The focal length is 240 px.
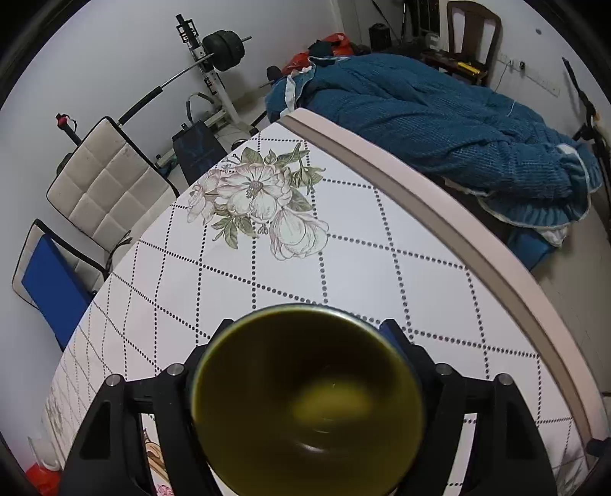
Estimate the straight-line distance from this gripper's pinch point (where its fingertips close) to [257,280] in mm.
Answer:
76

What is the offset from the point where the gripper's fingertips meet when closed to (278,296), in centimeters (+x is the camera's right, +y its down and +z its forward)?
(-2.2, -0.5, 5.2)

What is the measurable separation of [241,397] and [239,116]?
2.113 meters

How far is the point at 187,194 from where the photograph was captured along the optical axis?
0.261m

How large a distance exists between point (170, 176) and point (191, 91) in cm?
71.0

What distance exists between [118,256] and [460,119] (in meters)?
1.426

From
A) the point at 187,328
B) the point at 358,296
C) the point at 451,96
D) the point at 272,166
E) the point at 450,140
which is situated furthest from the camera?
the point at 451,96

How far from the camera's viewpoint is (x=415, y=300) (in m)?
0.158

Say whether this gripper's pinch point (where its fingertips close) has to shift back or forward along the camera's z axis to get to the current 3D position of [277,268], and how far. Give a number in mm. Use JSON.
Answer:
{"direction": "forward", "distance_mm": 62}

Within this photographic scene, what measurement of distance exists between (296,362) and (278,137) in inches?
10.20

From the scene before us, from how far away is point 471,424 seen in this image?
4.22 inches

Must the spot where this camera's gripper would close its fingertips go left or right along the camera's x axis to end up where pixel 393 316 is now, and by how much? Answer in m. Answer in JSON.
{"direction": "right", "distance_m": 0.063}

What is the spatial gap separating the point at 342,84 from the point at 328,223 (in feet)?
3.653

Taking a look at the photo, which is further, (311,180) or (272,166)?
(272,166)

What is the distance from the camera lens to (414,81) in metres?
0.764

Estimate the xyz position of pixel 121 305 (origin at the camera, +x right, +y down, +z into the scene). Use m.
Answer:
(-0.229, 0.057, 0.220)

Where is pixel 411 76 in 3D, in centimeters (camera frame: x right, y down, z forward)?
(49.8, -86.9, 77.6)

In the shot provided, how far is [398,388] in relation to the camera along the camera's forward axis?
0.071m

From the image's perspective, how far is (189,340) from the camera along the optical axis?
7.23 inches

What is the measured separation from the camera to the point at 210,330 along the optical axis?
0.602ft

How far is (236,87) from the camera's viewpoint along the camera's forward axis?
1.575m

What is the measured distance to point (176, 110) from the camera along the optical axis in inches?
52.65

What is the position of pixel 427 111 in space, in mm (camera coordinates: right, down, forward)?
(462, -567, 681)

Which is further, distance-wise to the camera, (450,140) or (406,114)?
(406,114)

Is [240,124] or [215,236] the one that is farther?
[240,124]

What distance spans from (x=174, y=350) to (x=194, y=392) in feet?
0.498

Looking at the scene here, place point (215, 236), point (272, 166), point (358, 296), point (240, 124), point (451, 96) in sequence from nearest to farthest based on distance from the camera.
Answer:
point (358, 296) → point (215, 236) → point (272, 166) → point (451, 96) → point (240, 124)
